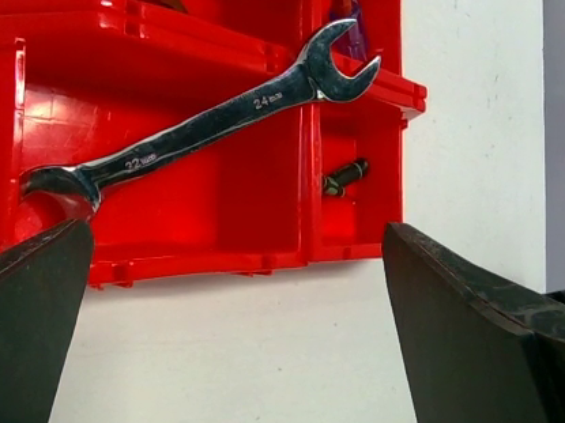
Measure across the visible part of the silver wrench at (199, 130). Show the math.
Actual size ≈ 16.9 cm
Edge pixels: (60, 199), (333, 65)
Size in the image = √((333 − 60)² + (199 − 65)²) = 304 px
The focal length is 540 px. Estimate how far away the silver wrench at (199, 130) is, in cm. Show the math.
Distance = focal length × actual size ÷ size in the image = 540 × 16.9 ÷ 304 = 30.0 cm
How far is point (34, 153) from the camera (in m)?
0.289
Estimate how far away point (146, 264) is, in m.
0.245
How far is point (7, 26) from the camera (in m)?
0.242
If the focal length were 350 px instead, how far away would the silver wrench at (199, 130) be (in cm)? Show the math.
Distance = focal length × actual size ÷ size in the image = 350 × 16.9 ÷ 304 = 19.5 cm
